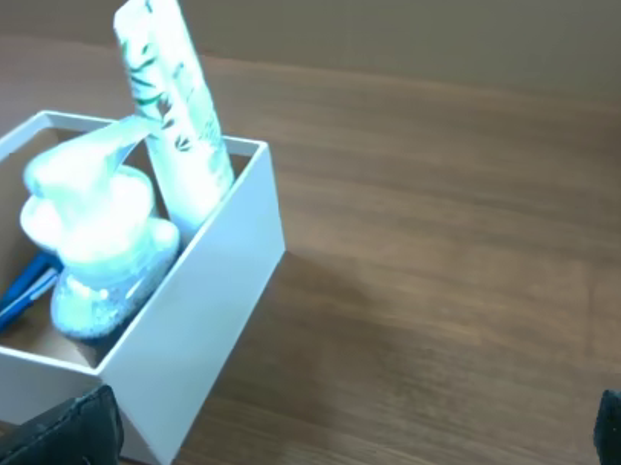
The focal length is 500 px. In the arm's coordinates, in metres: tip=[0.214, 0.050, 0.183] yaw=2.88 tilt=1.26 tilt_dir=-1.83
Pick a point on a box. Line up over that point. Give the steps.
Box: at (193, 325)
Spot straight below the gripper: below the image
Error right in the image ≈ -0.099 m
Error up in the image ≈ 0.123 m
Image right, in the arm's axes = (cos(yaw), sin(yaw)) = (cos(2.88), sin(2.88)) = (-0.966, 0.259)
Image up, in the arm's axes = (-sin(yaw), cos(yaw)) = (-0.259, -0.966)
Move = error right * image right + error up * image up = -0.099 * (-0.966, 0.259) + 0.123 * (-0.259, -0.966) = (0.064, -0.144) m
Target = tip + move = (0.214, 0.050) + (0.064, -0.144) = (0.278, -0.094) m
Length of the move = sqrt(0.064^2 + (-0.144)^2) = 0.158 m
Lined up before the move (within 0.02 m)? 0.158 >= 0.02, so no
